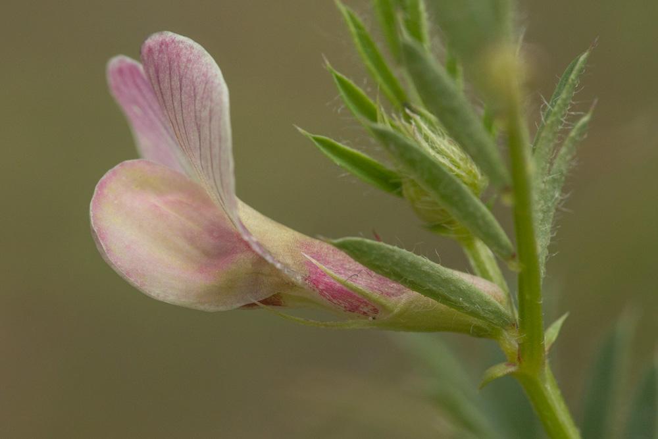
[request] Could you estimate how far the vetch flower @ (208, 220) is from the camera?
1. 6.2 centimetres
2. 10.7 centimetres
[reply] 1
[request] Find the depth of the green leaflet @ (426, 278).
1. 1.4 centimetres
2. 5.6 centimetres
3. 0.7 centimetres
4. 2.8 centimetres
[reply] 2
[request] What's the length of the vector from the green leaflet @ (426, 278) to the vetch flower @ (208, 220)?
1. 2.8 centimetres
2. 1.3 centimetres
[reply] 2
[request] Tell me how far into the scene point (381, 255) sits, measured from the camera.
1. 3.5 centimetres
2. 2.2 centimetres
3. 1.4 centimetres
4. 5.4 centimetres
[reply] 4
